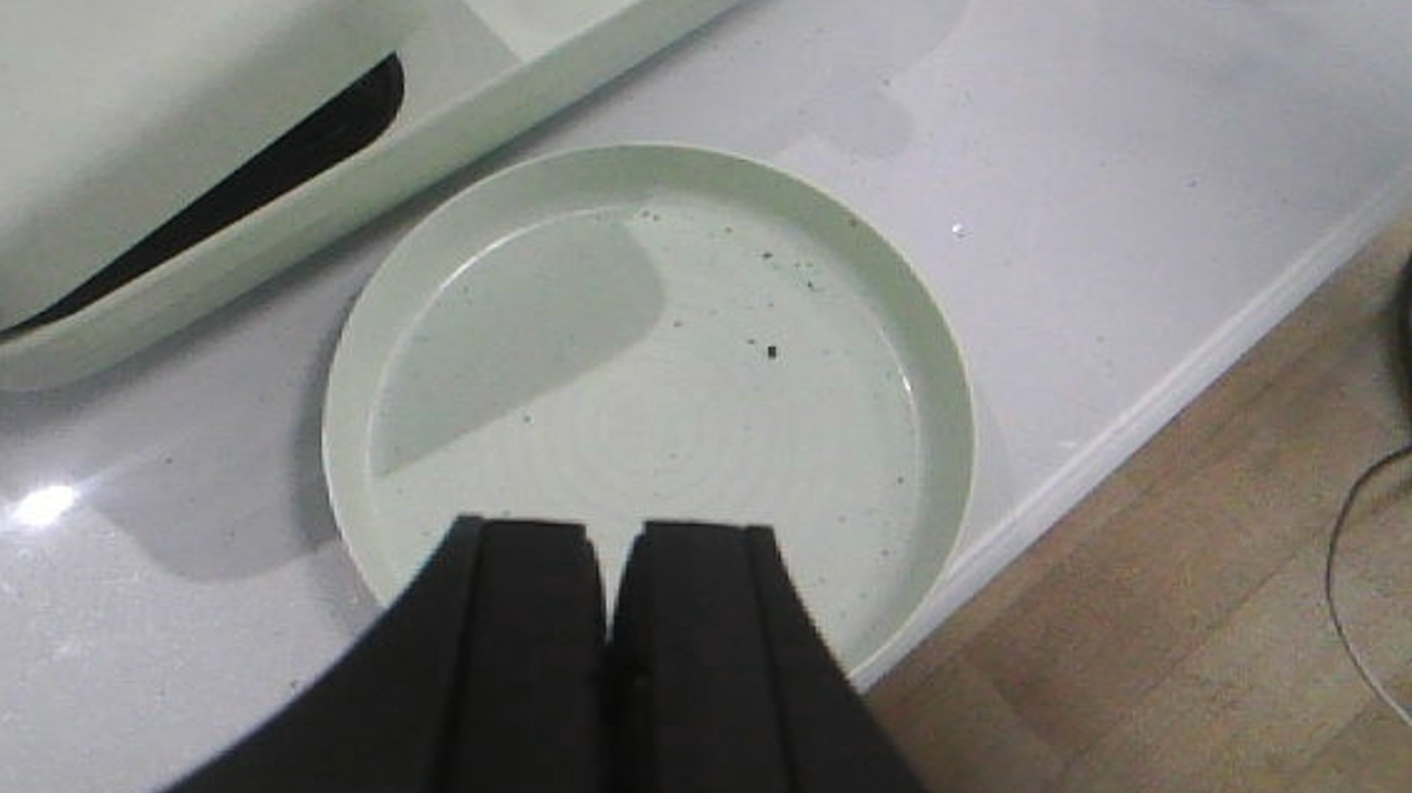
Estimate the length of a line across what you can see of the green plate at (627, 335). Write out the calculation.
Actual size: about 18.3 cm
Edges: (342, 343), (970, 442)
Apparent size = sqrt((970 - 342)^2 + (442 - 343)^2) = 636 px
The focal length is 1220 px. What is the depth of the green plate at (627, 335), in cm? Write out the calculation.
Distance = focal length * actual size / apparent size = 1220 * 18.3 / 636 = 35.1 cm
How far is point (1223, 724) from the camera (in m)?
1.073
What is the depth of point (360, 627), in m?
0.334
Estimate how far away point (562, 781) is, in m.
0.078
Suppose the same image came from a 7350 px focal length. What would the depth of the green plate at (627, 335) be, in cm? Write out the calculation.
Distance = focal length * actual size / apparent size = 7350 * 18.3 / 636 = 211.5 cm
